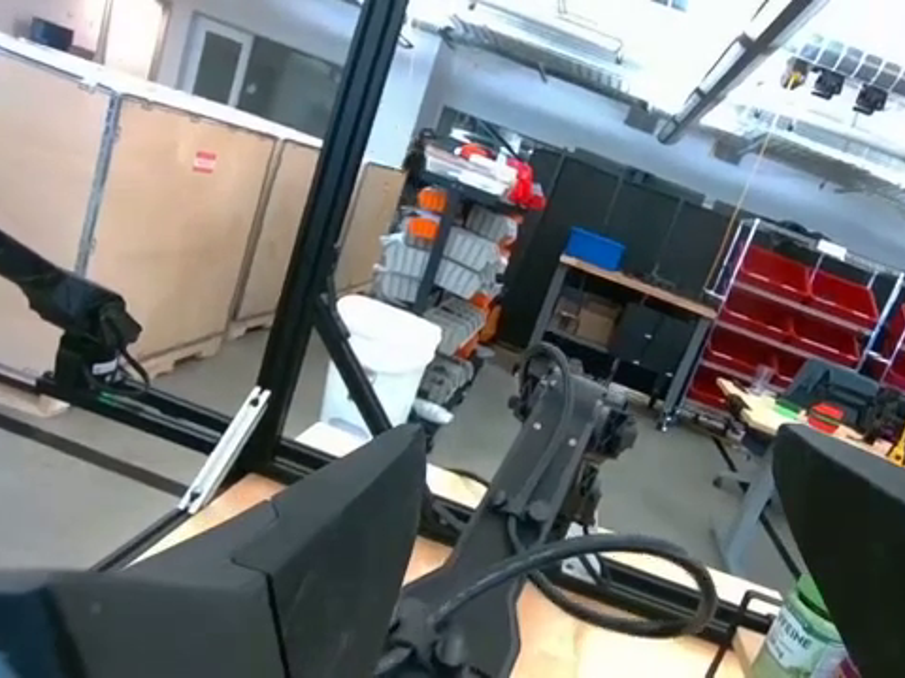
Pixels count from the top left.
Input: how far forward must the claw go to be level with the bottle located at x=804, y=652
[inches] Leave out the unit.
Output: 8.8
